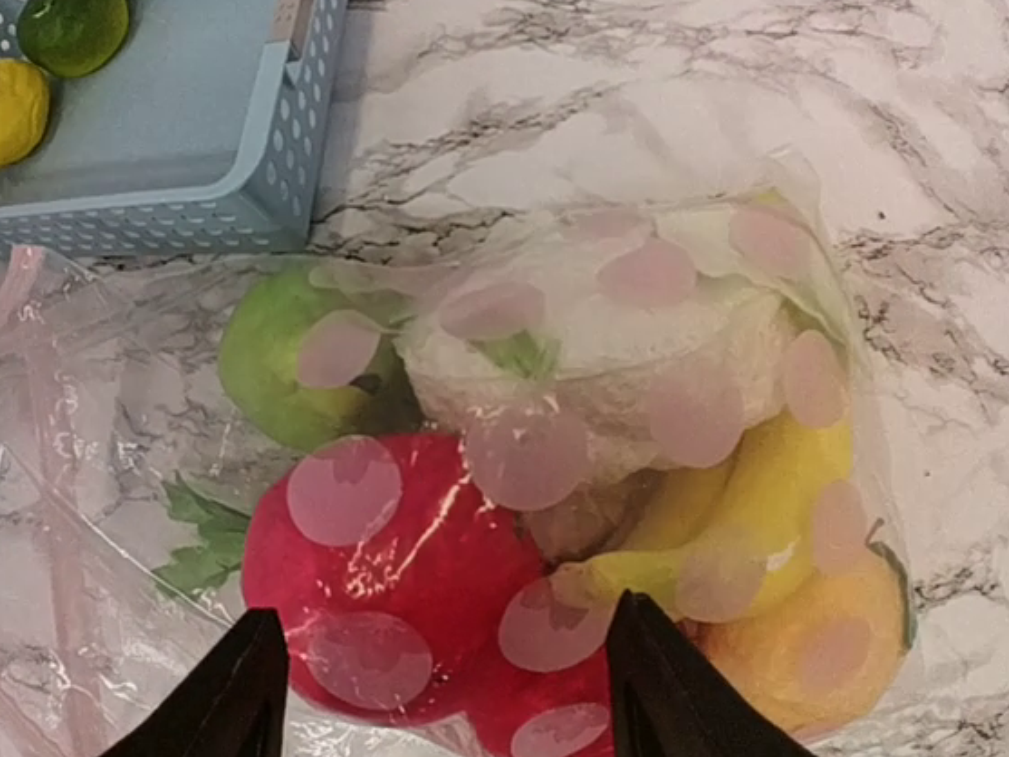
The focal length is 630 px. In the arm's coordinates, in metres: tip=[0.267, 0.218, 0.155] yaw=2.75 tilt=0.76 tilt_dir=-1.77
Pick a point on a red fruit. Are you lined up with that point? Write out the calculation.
Red fruit: pixel (388, 567)
Spot straight below the gripper: (467, 605)
Offset right in the image: about -0.016 m
Offset up in the image: about 0.009 m
Image right, in the arm's axes = (cos(yaw), sin(yaw)) = (cos(2.75), sin(2.75)) = (-0.924, 0.382)
Image up, in the arm's axes = (-sin(yaw), cos(yaw)) = (-0.382, -0.924)
Move = offset right * image right + offset up * image up = -0.016 * (-0.924, 0.382) + 0.009 * (-0.382, -0.924) = (0.011, -0.014) m
Goal = tip + move = (0.267, 0.218) + (0.011, -0.014) = (0.278, 0.204) m
Distance to move = sqrt(0.011^2 + (-0.014)^2) = 0.018 m
Lined up (within 0.02 m)? 0.018 < 0.02, so yes
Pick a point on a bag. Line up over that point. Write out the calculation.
Bag: pixel (433, 460)
Spot straight below the gripper: (467, 605)
Offset right in the image: about -0.007 m
Offset up in the image: about 0.031 m
Image right, in the arm's axes = (cos(yaw), sin(yaw)) = (cos(2.75), sin(2.75)) = (-0.924, 0.382)
Image up, in the arm's axes = (-sin(yaw), cos(yaw)) = (-0.382, -0.924)
Move = offset right * image right + offset up * image up = -0.007 * (-0.924, 0.382) + 0.031 * (-0.382, -0.924) = (-0.005, -0.031) m
Goal = tip + move = (0.267, 0.218) + (-0.005, -0.031) = (0.262, 0.187) m
Distance to move = sqrt((-0.005)^2 + (-0.031)^2) = 0.031 m
Lined up before moving (within 0.02 m)? 0.031 >= 0.02, so no
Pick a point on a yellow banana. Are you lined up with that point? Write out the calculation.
Yellow banana: pixel (787, 460)
Spot straight below the gripper: (467, 605)
Offset right in the image: about 0.080 m
Offset up in the image: about 0.027 m
Image right, in the arm's axes = (cos(yaw), sin(yaw)) = (cos(2.75), sin(2.75)) = (-0.924, 0.382)
Image up, in the arm's axes = (-sin(yaw), cos(yaw)) = (-0.382, -0.924)
Move = offset right * image right + offset up * image up = 0.080 * (-0.924, 0.382) + 0.027 * (-0.382, -0.924) = (-0.084, 0.006) m
Goal = tip + move = (0.267, 0.218) + (-0.084, 0.006) = (0.183, 0.224) m
Distance to move = sqrt((-0.084)^2 + 0.006^2) = 0.084 m
Lined up (within 0.02 m)? 0.084 >= 0.02, so no
